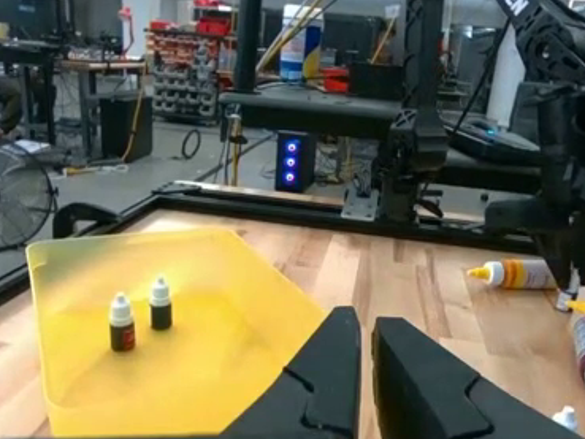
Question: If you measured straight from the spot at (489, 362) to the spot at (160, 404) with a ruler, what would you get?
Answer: Approximately 315 millimetres.

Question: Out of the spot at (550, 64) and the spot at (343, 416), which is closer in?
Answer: The spot at (343, 416).

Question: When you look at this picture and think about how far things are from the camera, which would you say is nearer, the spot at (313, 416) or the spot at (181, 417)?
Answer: The spot at (313, 416).

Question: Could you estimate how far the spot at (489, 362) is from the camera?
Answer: Approximately 469 millimetres.

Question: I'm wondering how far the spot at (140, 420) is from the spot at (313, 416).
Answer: Approximately 263 millimetres.

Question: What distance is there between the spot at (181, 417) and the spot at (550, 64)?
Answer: Approximately 471 millimetres.

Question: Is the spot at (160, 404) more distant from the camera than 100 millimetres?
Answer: Yes.

